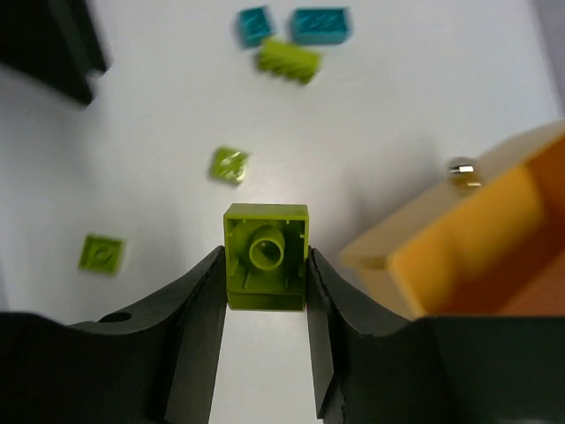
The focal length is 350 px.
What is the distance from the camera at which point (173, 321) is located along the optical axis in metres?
0.074

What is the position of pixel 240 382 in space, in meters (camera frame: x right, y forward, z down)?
(-0.043, 0.347, 0.166)

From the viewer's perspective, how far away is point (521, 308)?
216 millimetres

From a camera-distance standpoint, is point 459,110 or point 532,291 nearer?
point 532,291

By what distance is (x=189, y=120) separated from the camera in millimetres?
362

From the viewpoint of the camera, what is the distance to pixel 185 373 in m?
0.079

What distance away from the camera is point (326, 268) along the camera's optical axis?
118 millimetres

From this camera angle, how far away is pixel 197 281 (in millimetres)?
103

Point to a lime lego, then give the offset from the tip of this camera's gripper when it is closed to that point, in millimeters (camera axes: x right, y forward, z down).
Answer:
(266, 231), offset (0, -13, -11)

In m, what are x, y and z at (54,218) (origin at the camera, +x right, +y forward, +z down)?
(-0.216, 0.324, 0.001)

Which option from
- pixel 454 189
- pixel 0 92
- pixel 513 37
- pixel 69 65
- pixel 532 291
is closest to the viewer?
pixel 69 65

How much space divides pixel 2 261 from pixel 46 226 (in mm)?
47

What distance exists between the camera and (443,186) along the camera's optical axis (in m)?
0.282

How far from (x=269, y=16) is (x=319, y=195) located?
21.4 centimetres

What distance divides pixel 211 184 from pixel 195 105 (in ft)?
0.281

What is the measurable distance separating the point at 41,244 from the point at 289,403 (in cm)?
28.8

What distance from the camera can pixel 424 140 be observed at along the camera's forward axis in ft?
1.391

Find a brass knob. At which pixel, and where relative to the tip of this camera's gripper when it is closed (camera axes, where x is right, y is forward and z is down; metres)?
(461, 169), offset (0.143, 0.113, -0.053)

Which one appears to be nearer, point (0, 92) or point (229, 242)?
point (229, 242)
